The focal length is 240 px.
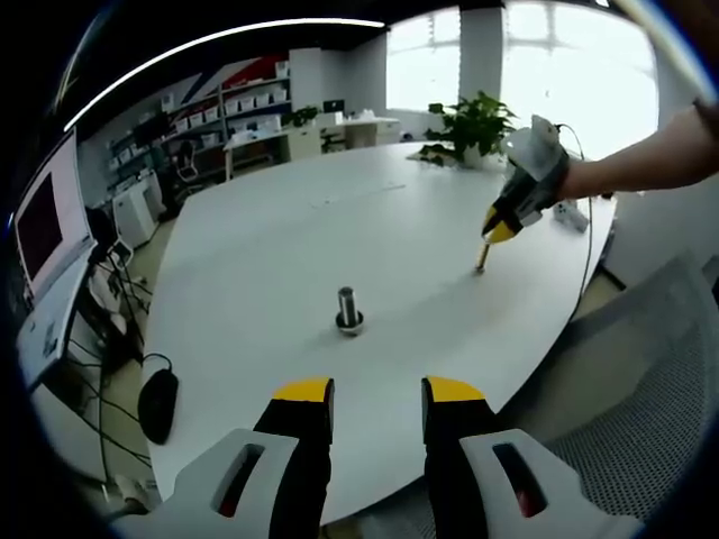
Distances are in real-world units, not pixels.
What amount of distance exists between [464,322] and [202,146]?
542.2 centimetres

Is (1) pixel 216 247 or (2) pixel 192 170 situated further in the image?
(2) pixel 192 170

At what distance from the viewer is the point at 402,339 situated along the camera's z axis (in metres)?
0.297

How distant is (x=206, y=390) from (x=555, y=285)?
60.0cm

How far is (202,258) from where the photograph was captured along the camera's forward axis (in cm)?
43.9

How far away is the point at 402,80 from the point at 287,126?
206.7cm

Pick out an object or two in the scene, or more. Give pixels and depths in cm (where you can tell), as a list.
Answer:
- potted plant [478, 124]: 75.6 cm
- monitor [51, 213]
- white oval table [270, 248]: 45.6 cm
- black mouse [158, 404]
- grey mesh chair [640, 382]
- short metal threaded stud [348, 309]: 27.8 cm

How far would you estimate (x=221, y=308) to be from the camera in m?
0.334

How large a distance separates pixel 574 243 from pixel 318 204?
2.367 feet

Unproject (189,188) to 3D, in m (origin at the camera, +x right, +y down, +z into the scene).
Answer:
(-3.286, -1.530, 3.068)

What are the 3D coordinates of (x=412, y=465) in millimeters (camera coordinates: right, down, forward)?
(38, 190, 178)

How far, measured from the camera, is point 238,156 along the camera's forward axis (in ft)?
12.180

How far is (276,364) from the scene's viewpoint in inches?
10.49

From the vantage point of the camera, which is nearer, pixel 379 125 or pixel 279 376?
pixel 279 376

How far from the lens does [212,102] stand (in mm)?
2968

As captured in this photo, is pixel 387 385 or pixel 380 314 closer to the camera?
pixel 387 385

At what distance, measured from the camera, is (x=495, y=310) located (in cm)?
32.7

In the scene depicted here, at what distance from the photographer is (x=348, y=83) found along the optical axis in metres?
3.890
